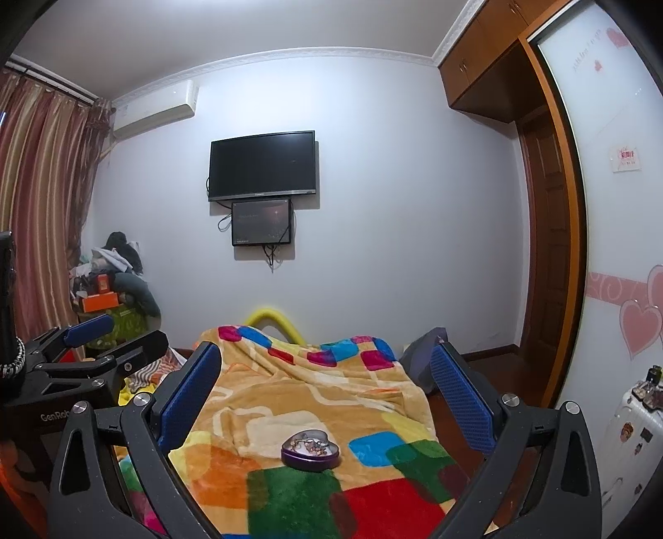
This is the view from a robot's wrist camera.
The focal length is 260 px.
Input: Work out how far the smaller screen at (x=261, y=222) is from the camera's viewpoint. No need to be exact. Tell me briefly.
Output: I'd estimate 157 cm.
Input: camera distance: the heart-shaped tin at (x=311, y=449) less than the patchwork blanket at (x=298, y=398)?
Output: yes
Input: What's the camera depth reading for the wall television at (x=262, y=166)? No need to be exact. Tell me briefly.
Output: About 152 cm.
Input: Which one is farther, camera-wise: the spot at pixel (x=397, y=85) or the spot at pixel (x=172, y=444)? Tell me briefly.
Output: Looks like the spot at pixel (x=397, y=85).
Input: So how far away from us is the spot at pixel (x=158, y=317) in this picture? No need to be exact. Tell me briefly.
Output: About 171 cm.
Input: Give me the range from the camera to the spot at pixel (x=138, y=93). No need to be exact. Tell me briefly.
Output: That's 146 cm.
